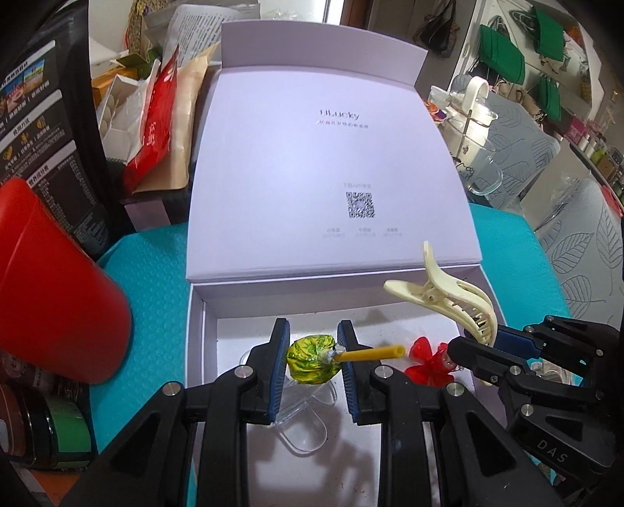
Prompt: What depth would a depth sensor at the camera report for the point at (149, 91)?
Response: 0.136 m.

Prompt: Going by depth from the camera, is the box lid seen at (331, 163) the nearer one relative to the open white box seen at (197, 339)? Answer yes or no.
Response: No.

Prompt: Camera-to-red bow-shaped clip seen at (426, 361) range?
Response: 0.164 m or so.

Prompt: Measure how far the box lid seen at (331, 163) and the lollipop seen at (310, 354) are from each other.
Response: Best guess: 0.125 m.

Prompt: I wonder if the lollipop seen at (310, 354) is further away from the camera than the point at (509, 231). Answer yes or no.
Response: No.

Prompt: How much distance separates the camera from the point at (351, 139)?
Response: Depth: 0.165 m.

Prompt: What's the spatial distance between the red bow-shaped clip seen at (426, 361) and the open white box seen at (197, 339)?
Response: About 0.167 m.

